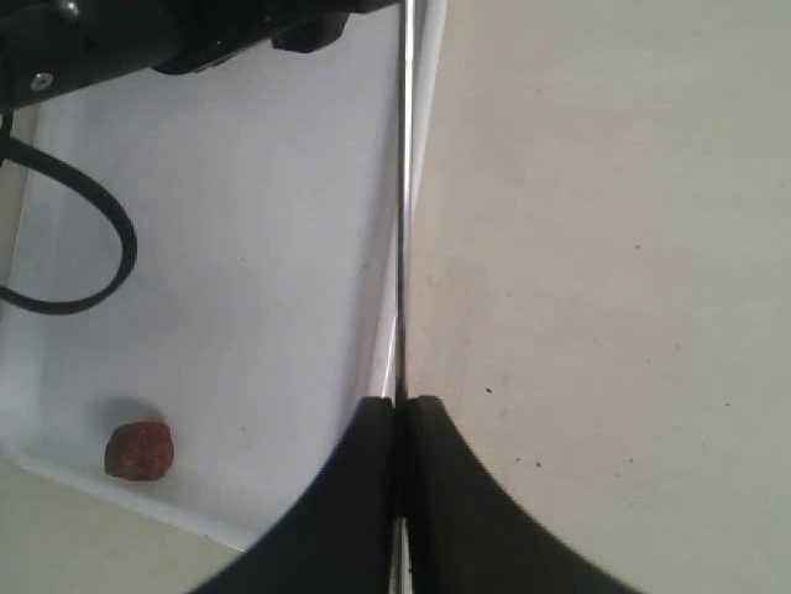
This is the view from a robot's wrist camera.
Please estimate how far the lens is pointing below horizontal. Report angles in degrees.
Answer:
68
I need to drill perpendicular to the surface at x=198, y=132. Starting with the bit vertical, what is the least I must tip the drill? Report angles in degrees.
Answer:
0
